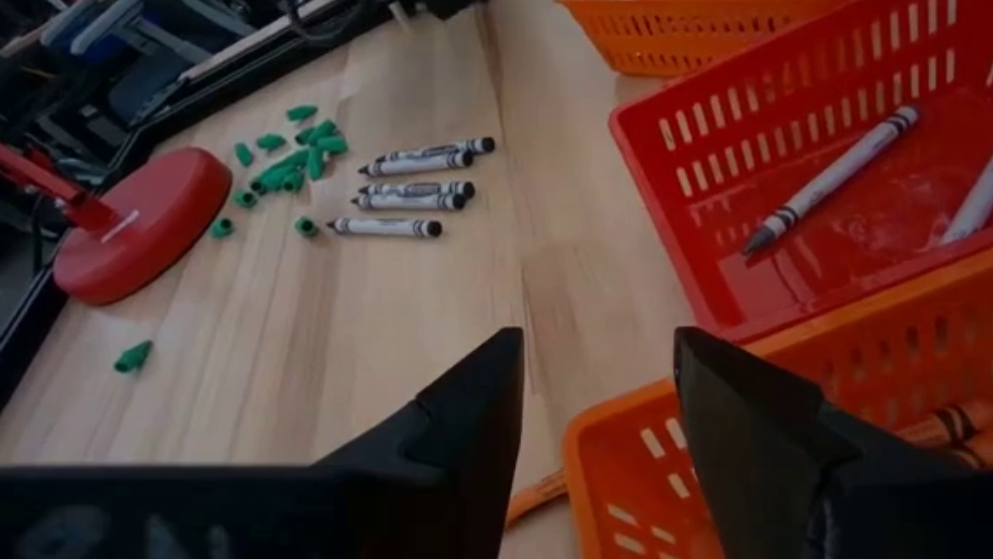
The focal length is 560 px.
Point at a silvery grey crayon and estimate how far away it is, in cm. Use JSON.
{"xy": [900, 122], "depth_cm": 21.7}
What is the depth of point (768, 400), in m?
0.075
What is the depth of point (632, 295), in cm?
23.3
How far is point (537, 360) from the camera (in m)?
0.232
